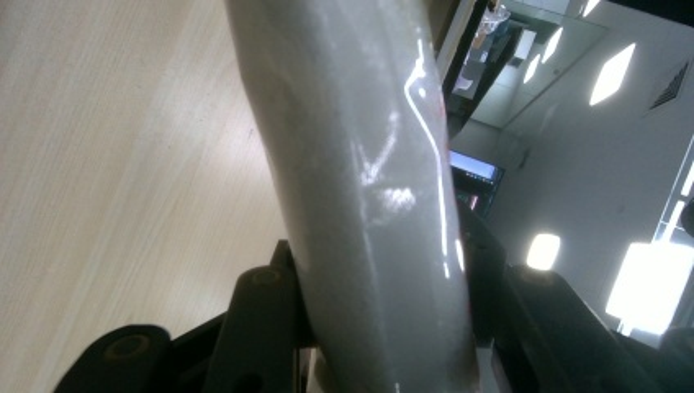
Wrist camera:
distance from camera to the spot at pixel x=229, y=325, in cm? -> 6.2 centimetres
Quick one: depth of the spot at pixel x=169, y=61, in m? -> 0.210 metres
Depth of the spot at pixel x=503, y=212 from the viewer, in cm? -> 379.1 centimetres
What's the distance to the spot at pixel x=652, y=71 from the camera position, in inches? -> 118.0 inches
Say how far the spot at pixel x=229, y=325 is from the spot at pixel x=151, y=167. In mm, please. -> 201 millimetres
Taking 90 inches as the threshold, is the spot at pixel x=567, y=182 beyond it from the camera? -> Yes
